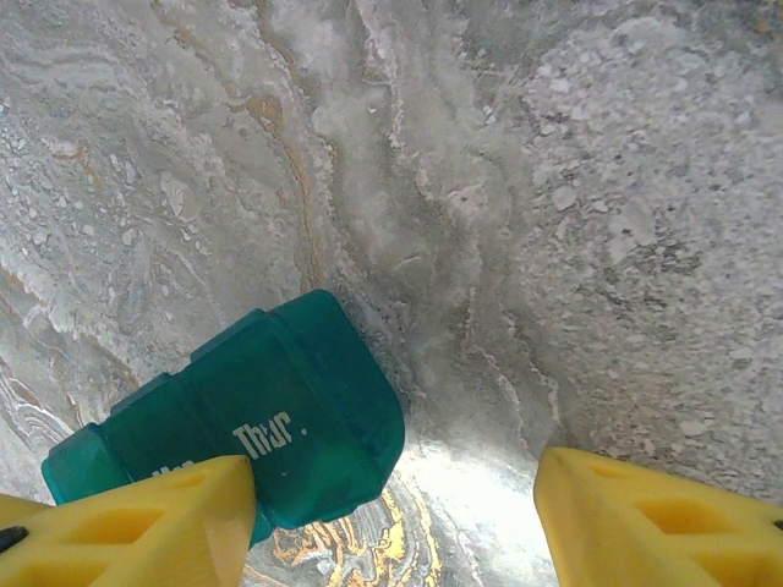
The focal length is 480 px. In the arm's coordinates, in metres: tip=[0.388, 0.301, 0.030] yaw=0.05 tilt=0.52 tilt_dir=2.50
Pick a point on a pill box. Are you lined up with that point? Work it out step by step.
Pill box: pixel (282, 416)
Where the gripper would land: (398, 474)
Offset right in the picture ≈ -0.018 m
Offset up in the picture ≈ 0.014 m
Picture right, in the arm's axes = (cos(yaw), sin(yaw)) = (cos(0.05), sin(0.05)) = (0.999, 0.050)
Picture up, in the arm's axes = (-sin(yaw), cos(yaw)) = (-0.050, 0.999)
Move = offset right × picture right + offset up × picture up = -0.018 × (0.999, 0.050) + 0.014 × (-0.050, 0.999) = (-0.019, 0.013) m
New position = tip + move = (0.388, 0.301) + (-0.019, 0.013) = (0.369, 0.314) m
Length of the move = √((-0.019)² + 0.013²) = 0.023 m
Lined up (within 0.02 m)? 0.023 ≥ 0.02, so no
